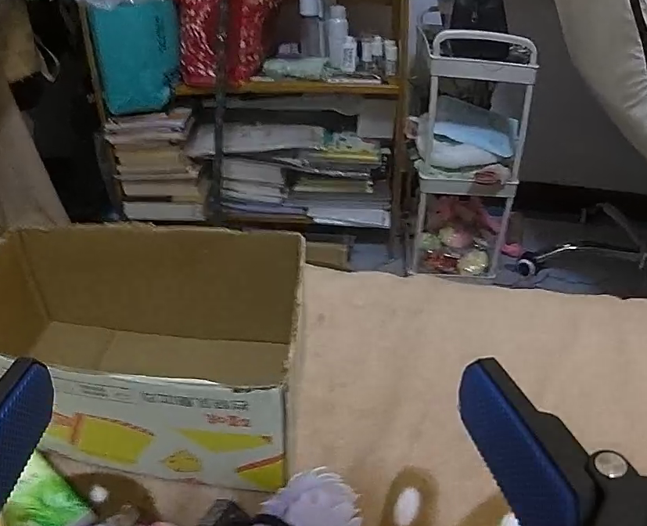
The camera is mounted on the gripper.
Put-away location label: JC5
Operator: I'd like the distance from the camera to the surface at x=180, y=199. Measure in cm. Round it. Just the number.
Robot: 111
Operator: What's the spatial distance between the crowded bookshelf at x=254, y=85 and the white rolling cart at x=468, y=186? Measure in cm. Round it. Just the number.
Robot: 48
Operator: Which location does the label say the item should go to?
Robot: Location JC5
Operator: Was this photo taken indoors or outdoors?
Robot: Indoors
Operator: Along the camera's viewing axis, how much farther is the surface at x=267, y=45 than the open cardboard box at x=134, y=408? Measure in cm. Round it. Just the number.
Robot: 72
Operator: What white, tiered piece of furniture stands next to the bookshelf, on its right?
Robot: Cart
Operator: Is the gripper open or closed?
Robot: The gripper is open.
